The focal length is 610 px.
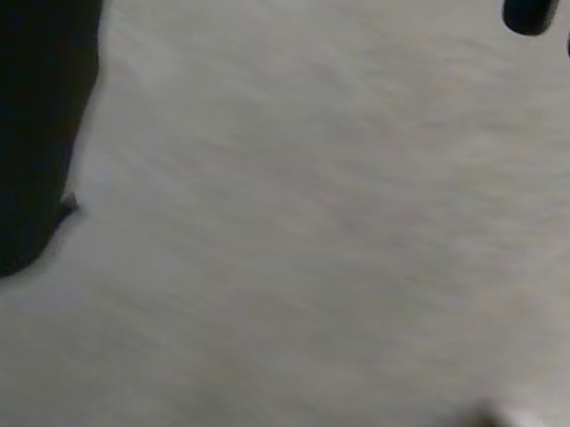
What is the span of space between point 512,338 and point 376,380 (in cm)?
22.8

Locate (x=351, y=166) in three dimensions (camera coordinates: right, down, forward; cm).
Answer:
(8.5, -6.0, 75.7)

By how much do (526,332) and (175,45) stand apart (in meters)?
0.68

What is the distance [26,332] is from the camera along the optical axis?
0.80m

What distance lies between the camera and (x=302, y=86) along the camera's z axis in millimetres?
701

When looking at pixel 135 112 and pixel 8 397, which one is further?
pixel 8 397

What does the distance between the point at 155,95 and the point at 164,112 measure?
2.1 centimetres

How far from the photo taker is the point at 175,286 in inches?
31.53

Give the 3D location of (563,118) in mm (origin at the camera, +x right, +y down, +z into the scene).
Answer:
(368, -126, 765)

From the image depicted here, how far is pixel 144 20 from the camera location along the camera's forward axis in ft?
2.12

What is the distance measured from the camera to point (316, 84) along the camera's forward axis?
703mm

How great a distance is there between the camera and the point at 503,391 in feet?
3.24

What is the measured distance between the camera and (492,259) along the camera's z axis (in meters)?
0.86

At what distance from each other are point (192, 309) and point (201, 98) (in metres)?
0.29

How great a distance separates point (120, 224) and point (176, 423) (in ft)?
1.11

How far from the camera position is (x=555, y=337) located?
3.114 ft

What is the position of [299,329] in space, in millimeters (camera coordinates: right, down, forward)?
(22, 165, 864)

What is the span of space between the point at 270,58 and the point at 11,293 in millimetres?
423

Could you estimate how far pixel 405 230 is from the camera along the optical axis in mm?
812

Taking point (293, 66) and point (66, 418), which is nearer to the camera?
point (293, 66)
